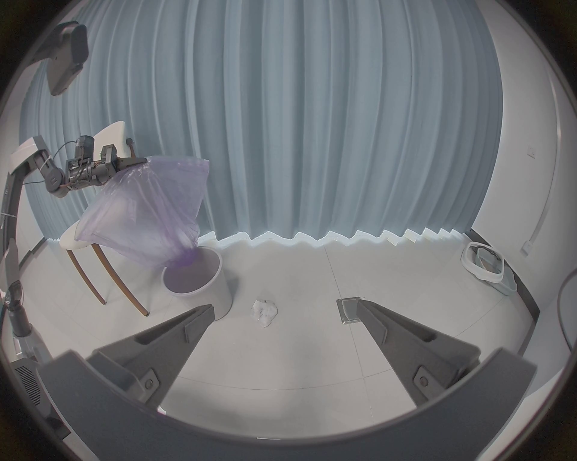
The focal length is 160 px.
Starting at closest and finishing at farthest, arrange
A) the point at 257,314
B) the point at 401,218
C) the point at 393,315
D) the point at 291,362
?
the point at 393,315
the point at 291,362
the point at 257,314
the point at 401,218

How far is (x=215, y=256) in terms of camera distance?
551 millimetres

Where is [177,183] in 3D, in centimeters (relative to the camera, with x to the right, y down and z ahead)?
(-31.1, -13.4, 37.1)

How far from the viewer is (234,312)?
0.587 m

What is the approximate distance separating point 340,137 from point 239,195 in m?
0.607

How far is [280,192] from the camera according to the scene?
819mm

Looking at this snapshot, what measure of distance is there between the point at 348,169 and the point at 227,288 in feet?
2.643

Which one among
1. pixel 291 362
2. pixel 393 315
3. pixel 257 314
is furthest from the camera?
pixel 257 314

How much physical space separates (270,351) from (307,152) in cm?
86.8

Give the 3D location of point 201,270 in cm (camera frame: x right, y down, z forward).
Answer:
(-37.3, 17.1, 61.1)

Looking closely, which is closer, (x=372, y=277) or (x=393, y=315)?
(x=393, y=315)

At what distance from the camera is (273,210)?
909mm

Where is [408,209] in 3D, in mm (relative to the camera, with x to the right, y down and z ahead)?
(760, -140, 827)

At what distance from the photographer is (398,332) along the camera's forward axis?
0.057 metres

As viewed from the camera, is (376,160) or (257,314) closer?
(257,314)

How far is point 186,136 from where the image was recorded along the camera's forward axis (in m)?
0.644

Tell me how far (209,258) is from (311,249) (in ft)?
1.849

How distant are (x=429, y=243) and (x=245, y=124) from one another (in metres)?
1.398

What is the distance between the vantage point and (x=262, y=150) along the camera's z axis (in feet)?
2.384

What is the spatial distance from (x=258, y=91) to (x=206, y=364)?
112.9 cm

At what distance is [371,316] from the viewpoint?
0.079 meters

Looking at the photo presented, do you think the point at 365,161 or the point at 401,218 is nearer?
the point at 365,161

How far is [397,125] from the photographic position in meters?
0.579
